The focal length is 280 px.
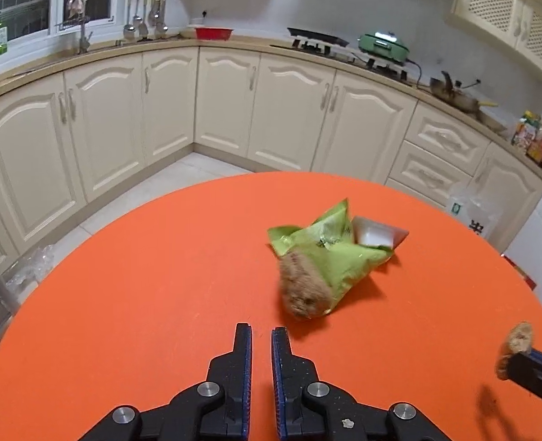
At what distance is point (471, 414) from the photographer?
121 mm

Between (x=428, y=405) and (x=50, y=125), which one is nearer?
(x=428, y=405)

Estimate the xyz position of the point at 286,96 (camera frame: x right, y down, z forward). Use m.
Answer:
(0.075, -0.591, 1.270)

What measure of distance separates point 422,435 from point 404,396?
10.6cm

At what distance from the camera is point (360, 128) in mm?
1136

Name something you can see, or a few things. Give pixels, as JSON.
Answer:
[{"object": "white plastic tray", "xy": [377, 235]}, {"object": "green snack wrapper", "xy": [326, 251]}]

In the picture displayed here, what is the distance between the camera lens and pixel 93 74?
29.37 inches

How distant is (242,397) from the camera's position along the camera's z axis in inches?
2.85

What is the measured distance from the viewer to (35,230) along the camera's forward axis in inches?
30.64

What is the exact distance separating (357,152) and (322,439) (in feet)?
4.103

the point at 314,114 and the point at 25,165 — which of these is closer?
the point at 25,165

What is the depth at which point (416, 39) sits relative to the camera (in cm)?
117.9

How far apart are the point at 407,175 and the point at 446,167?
0.182 metres

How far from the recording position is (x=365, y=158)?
119.0 centimetres

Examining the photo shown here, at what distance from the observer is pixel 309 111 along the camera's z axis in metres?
1.241

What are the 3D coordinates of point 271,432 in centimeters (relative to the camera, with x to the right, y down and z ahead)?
(0.1, 10.2, 11.1)

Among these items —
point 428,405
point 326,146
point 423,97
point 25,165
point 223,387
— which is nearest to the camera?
point 223,387
